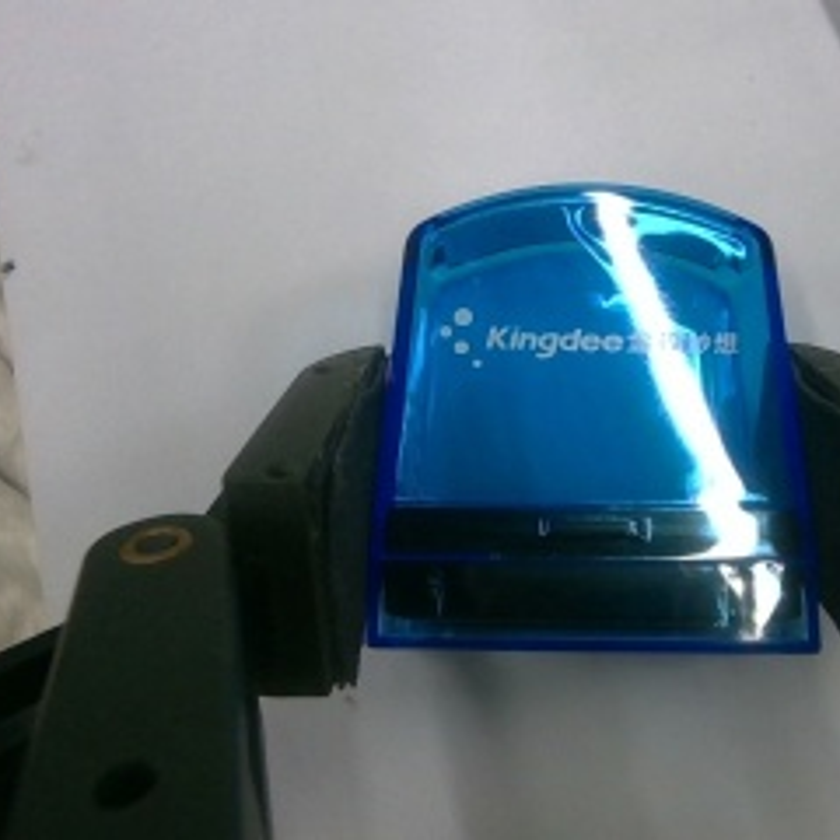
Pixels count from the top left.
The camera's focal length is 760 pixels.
1. For a two-finger grasp, how wide is the small blue translucent case seen at [593, 488] in cm? Just the number.
4.6
